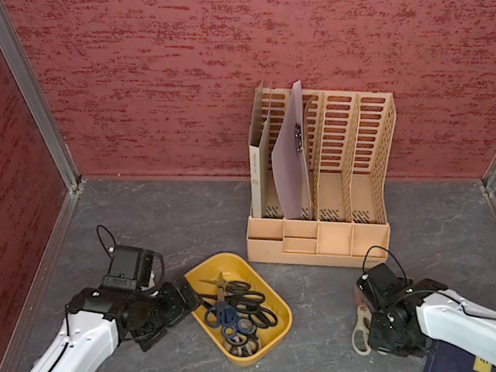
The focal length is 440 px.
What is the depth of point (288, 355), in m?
0.915
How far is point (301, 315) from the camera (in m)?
0.975
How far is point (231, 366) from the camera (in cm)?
89.7
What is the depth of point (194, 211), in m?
1.163
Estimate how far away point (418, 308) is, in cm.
63.5
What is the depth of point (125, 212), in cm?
115.9
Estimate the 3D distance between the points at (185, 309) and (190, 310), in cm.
1.1
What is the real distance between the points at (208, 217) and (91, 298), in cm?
57.7
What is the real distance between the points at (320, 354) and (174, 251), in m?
0.430
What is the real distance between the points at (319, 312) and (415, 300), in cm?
36.2
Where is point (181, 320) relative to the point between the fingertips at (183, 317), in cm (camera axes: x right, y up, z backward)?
1.3, 1.5, 9.4
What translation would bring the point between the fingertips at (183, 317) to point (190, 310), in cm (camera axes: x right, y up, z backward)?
2.8, 3.1, 8.9
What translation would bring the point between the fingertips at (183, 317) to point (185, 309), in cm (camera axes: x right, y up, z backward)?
2.1, 3.4, 9.7
